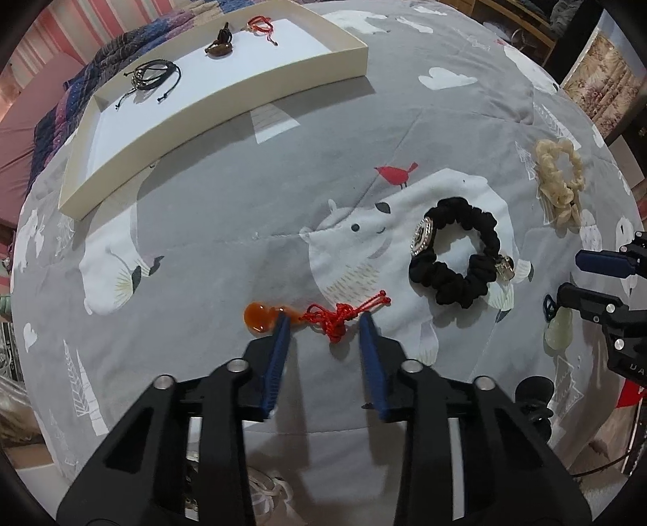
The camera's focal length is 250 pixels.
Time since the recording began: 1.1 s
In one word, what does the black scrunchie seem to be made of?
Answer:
Fabric
At what distance from the camera does the point at (345, 391) appear?
Answer:
12.4 centimeters from the camera.
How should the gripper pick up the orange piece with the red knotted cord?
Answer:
Gently, without snagging the cord.
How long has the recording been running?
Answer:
1.1 seconds
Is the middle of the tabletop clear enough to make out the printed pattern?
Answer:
Yes, the middle is well lit and the printed pattern is easy to make out.
